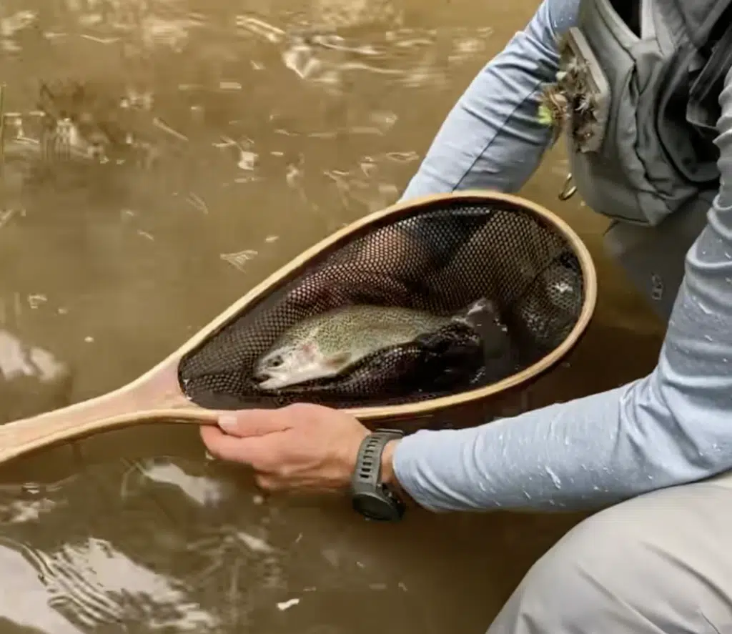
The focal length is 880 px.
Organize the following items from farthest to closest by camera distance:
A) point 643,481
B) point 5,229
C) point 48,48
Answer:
point 48,48
point 5,229
point 643,481

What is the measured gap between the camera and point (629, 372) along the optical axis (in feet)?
3.90

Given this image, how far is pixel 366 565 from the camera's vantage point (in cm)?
101

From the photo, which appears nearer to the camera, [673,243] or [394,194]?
[673,243]

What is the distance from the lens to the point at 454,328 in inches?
41.0

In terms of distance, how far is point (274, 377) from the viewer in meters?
0.99

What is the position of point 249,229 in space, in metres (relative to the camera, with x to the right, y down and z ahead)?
(-0.17, -0.13, 1.27)

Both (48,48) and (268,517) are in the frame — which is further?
(48,48)

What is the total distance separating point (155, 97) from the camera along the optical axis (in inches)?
55.4

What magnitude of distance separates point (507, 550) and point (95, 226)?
0.71m

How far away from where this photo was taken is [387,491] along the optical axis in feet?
2.97

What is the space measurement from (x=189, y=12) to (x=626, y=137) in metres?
0.98

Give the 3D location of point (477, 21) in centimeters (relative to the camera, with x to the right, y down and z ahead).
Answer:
(20, -53, 159)

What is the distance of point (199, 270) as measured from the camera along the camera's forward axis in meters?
1.22

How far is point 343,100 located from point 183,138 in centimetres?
27

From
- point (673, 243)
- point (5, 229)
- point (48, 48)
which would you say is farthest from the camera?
point (48, 48)

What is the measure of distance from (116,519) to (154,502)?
4 centimetres

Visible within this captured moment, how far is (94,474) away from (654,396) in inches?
25.4

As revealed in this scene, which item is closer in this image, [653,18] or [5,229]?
[653,18]

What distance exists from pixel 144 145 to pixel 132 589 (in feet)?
2.23

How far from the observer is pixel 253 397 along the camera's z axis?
0.99m

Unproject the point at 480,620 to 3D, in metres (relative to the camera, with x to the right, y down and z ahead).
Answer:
(0.13, 0.34, 0.99)

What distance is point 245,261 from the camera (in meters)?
1.24
